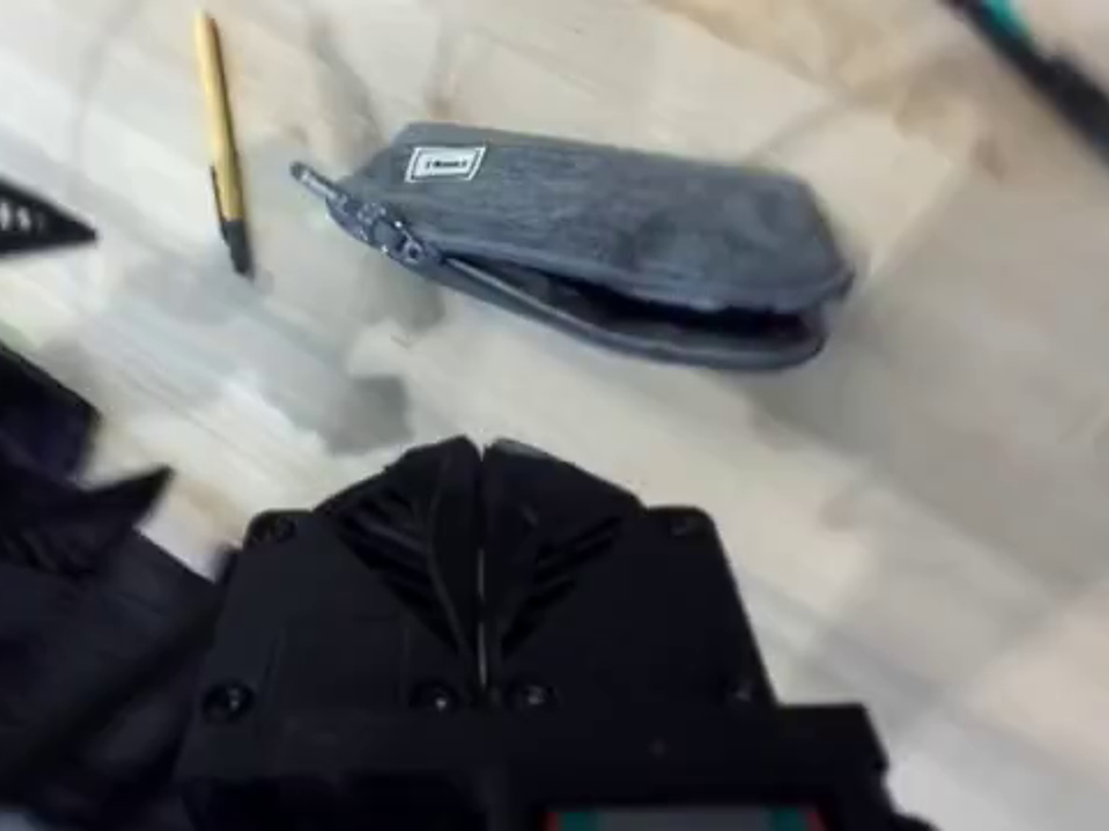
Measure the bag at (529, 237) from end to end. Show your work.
True size ≈ 22.6 cm
Edge pixels: (328, 206), (849, 286)
Size in pixels = √((849 − 328)² + (286 − 206)²) = 527 px
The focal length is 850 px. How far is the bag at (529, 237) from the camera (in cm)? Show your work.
Distance = focal length × true size ÷ size in pixels = 850 × 22.6 ÷ 527 = 36.5 cm
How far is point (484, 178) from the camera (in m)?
0.38
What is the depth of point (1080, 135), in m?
0.34
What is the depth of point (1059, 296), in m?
0.36
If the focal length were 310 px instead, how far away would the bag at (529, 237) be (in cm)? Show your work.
Distance = focal length × true size ÷ size in pixels = 310 × 22.6 ÷ 527 = 13.3 cm
